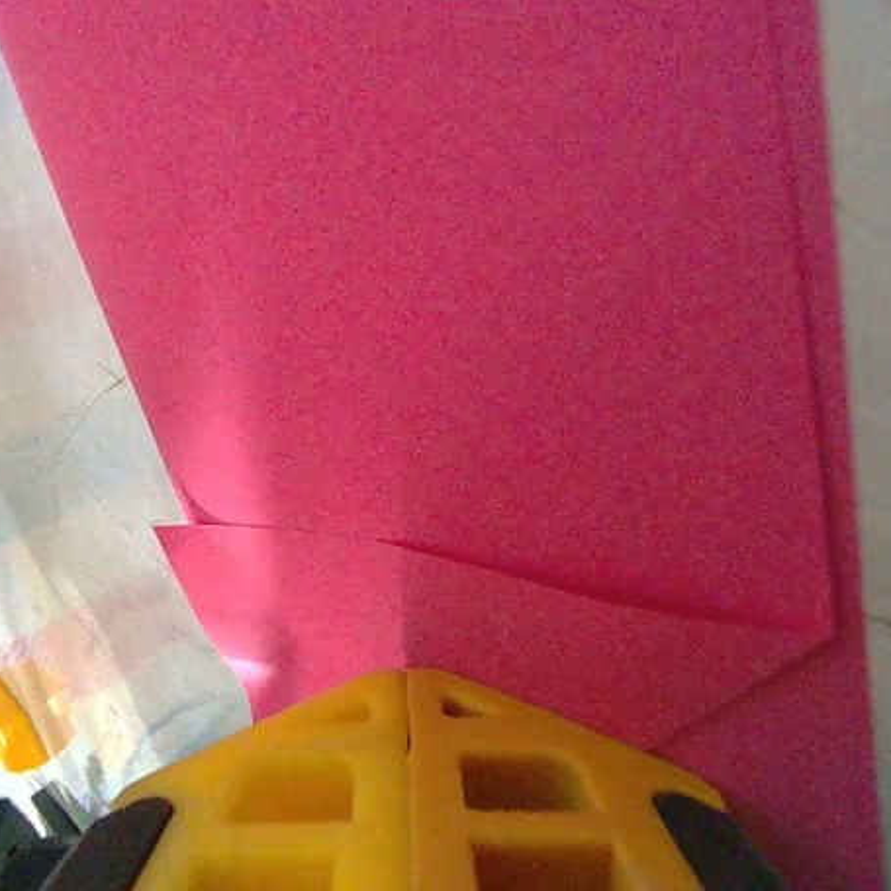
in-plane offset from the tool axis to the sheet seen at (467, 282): 0.2 in to the right, 2.2 in up
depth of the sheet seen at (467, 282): 2.5 in
